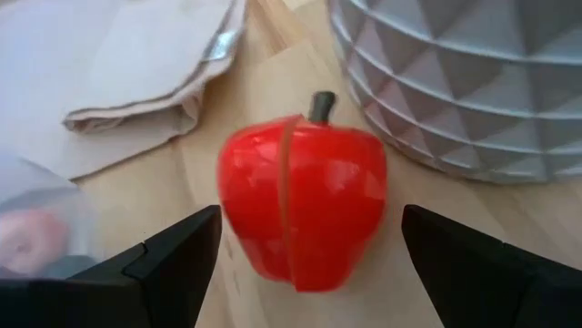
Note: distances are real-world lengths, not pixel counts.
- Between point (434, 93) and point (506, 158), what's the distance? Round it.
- 0.04 m.
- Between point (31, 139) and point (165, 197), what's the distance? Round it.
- 0.12 m.
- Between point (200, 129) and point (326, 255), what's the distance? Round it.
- 0.11 m.
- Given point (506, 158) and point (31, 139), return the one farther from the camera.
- Point (31, 139).
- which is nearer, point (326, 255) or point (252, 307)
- Point (326, 255).
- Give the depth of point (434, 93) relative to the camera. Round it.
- 0.08 m.
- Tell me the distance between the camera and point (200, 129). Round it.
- 0.16 m.
